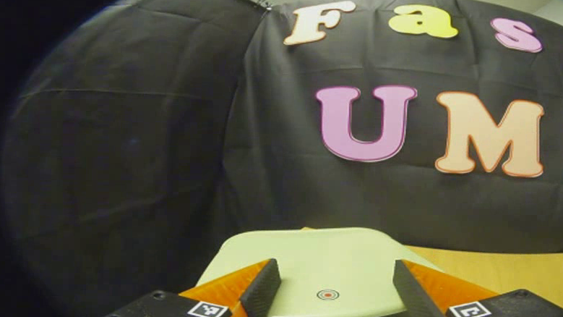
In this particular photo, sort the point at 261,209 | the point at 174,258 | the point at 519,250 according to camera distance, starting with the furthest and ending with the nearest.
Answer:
the point at 261,209 → the point at 174,258 → the point at 519,250

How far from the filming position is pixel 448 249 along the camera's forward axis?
548 millimetres

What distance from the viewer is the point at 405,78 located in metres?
0.57

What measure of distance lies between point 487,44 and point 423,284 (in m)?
0.82

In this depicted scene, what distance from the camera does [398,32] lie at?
0.57 metres

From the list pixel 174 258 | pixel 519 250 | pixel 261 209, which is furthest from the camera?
pixel 261 209

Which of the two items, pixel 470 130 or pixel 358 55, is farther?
pixel 358 55

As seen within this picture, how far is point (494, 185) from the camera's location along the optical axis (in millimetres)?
437

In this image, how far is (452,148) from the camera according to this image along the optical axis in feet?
1.64

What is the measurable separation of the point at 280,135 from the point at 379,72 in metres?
0.42

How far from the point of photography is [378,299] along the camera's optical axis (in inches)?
4.38

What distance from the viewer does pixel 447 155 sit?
1.675 feet

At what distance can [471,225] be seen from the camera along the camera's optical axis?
495 mm

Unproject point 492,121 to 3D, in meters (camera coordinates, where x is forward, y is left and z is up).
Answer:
(0.425, -0.568, 0.139)

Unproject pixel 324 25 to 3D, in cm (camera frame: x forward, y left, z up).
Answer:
(71.1, -12.1, 56.5)

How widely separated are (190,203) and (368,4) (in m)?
1.03

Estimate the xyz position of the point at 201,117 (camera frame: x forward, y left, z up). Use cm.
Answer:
(77.6, 29.3, 16.5)

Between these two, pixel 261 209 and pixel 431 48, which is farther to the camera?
pixel 261 209

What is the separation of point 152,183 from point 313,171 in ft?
1.78

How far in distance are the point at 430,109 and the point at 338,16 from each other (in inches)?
20.61

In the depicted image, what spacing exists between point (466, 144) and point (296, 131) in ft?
1.80

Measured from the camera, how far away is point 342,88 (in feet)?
2.24

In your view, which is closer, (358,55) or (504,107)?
(504,107)
